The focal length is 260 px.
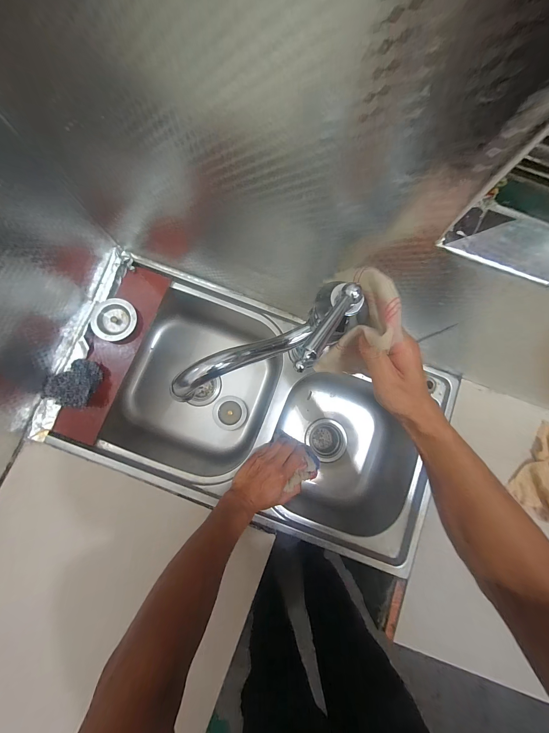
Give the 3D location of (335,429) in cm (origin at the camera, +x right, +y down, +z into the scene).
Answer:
(16.6, 17.2, 71.5)

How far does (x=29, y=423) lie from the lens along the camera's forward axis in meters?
0.498

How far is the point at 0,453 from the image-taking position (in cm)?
46.3

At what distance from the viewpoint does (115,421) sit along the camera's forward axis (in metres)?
0.650

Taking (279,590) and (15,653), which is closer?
(15,653)

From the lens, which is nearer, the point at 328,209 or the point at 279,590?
the point at 328,209

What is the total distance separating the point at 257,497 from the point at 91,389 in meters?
0.367

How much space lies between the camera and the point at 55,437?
49.7 centimetres

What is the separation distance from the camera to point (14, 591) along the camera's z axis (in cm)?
57.3

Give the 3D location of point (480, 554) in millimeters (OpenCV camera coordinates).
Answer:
(236, 216, 300)

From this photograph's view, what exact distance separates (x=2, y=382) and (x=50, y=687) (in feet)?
2.714

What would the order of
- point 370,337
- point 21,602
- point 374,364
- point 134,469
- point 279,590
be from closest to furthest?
1. point 370,337
2. point 374,364
3. point 134,469
4. point 21,602
5. point 279,590

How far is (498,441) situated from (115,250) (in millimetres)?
928

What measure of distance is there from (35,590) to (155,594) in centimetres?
60.5

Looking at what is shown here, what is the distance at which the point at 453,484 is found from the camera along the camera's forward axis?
30.4 cm

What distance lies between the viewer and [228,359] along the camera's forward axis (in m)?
0.286

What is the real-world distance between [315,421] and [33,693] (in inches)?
37.32

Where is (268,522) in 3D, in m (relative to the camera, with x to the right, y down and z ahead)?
(-0.012, 0.291, 0.489)

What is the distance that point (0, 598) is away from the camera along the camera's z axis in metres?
0.550

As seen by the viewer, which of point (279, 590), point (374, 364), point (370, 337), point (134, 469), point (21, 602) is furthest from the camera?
point (279, 590)

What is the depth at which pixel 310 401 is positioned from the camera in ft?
2.292

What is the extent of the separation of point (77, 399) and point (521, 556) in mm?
674

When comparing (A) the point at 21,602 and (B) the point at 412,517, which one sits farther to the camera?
(A) the point at 21,602
